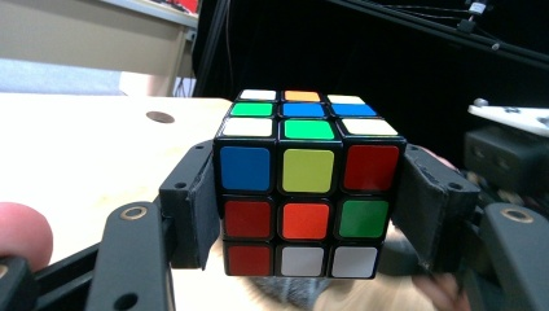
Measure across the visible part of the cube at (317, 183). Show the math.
Real size ≈ 6.0 cm
Opposite edges: (216, 181), (395, 186)
Apparent size = √((395 - 216)² + (186 - 181)²) = 179 px
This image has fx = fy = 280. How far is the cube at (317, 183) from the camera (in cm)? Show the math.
Depth = focal length · real size / apparent size = 280 · 6.0 / 179 = 9.4 cm
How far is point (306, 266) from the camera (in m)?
0.110
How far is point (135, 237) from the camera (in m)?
0.062
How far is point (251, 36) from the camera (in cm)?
156.0
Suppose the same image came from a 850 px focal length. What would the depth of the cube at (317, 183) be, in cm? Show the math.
Depth = focal length · real size / apparent size = 850 · 6.0 / 179 = 28.5 cm
